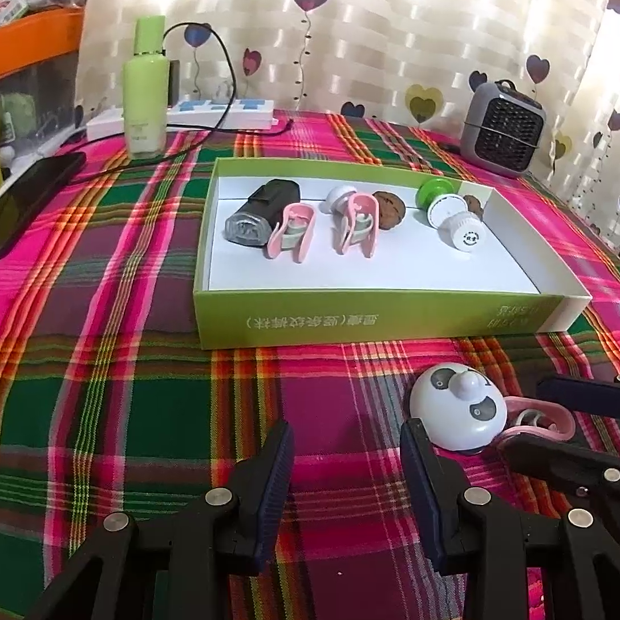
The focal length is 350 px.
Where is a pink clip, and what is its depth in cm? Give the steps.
Location: (360, 210)
Opposite edges: (342, 222), (378, 226)
Size in the image = √((378 - 342)² + (226 - 222)²) = 36 px
Physical size ≈ 2.3 cm
Depth = focal length · physical size / size in the image = 350 · 2.3 / 36 = 22.4 cm
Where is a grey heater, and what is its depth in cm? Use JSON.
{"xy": [503, 125], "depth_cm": 38.3}
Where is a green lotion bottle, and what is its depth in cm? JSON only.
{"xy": [145, 76], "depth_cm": 21.4}
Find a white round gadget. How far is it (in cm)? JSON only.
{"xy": [461, 411], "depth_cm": 14.2}
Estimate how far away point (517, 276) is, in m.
0.25
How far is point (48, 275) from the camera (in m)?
0.16
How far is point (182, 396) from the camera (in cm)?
13.6
